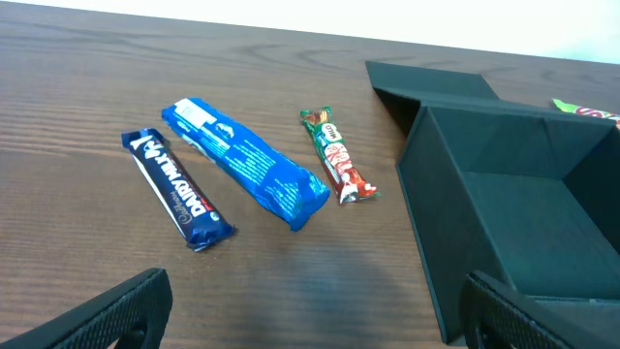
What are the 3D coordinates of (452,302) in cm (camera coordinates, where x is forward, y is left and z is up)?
(21.7, -9.7, -8.9)

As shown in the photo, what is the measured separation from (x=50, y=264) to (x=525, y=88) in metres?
0.650

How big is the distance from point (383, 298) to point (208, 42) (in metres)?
0.447

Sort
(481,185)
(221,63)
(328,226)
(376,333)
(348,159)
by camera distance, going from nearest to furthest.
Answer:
(376,333)
(328,226)
(348,159)
(481,185)
(221,63)

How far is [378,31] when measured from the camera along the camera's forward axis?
0.578 metres

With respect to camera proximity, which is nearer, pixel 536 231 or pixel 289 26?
pixel 536 231

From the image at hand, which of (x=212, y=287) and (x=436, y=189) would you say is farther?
(x=436, y=189)

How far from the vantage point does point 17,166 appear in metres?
0.278

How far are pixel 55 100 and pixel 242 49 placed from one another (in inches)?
9.88

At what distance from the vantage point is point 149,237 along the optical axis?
0.247 meters

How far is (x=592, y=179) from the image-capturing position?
320mm

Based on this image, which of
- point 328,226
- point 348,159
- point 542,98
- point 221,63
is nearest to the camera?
point 328,226

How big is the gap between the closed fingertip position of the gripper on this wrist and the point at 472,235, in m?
0.149

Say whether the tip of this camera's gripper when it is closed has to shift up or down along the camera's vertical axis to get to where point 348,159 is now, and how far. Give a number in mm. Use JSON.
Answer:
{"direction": "up", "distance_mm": 48}

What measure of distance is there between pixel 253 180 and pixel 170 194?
67 millimetres

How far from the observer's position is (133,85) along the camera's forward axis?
383 millimetres

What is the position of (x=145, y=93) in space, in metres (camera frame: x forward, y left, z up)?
(0.375, 0.200, 0.098)

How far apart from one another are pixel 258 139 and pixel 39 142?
0.215m

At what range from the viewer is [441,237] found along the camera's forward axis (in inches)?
9.42

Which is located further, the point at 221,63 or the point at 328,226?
the point at 221,63

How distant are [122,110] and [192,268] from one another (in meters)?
0.221

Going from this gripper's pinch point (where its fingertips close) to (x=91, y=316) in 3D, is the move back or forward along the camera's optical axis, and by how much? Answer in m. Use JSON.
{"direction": "back", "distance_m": 0.031}

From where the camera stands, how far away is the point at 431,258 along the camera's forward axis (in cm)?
25.1

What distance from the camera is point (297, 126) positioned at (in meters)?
0.367

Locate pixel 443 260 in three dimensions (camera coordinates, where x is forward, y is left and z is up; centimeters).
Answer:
(23.5, -9.8, -6.4)

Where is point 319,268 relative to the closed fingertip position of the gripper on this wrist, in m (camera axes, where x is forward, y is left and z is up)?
(0.151, -0.006, -0.039)

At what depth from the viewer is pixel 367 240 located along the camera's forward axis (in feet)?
0.885
